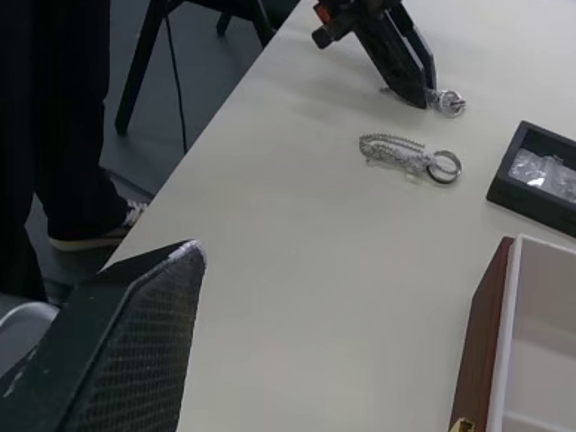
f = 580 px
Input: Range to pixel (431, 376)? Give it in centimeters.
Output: 26.5 centimeters
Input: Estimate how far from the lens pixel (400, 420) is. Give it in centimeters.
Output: 25.0 centimeters
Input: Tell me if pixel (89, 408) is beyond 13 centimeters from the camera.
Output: no
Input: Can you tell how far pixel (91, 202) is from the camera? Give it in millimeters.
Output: 1161 millimeters
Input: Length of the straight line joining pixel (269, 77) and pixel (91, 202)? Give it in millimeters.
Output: 827 millimeters
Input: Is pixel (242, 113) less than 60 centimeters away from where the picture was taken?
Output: yes
